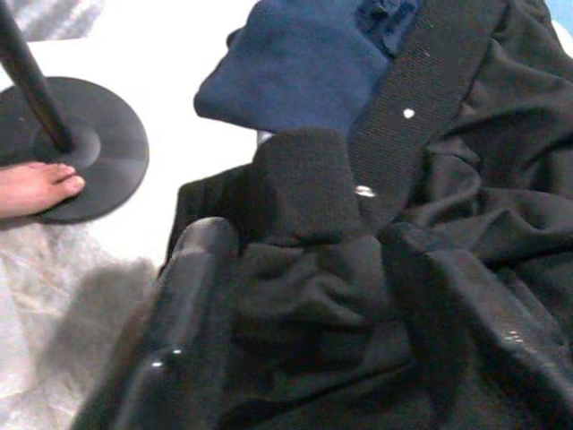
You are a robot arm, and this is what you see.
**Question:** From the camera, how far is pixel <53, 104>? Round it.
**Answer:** Approximately 59 centimeters.

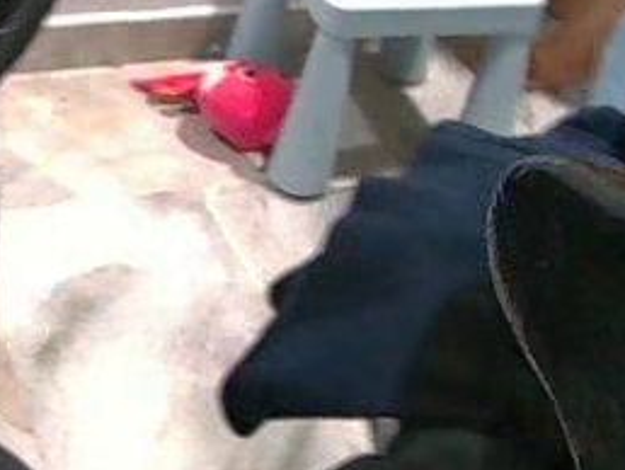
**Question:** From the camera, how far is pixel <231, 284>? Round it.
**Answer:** Approximately 121 centimeters.

